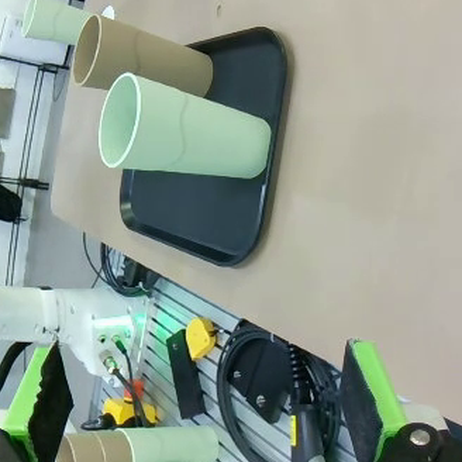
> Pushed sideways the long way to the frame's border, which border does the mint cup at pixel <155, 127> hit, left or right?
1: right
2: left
1: right
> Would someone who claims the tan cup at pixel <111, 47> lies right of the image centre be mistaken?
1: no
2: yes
2: yes
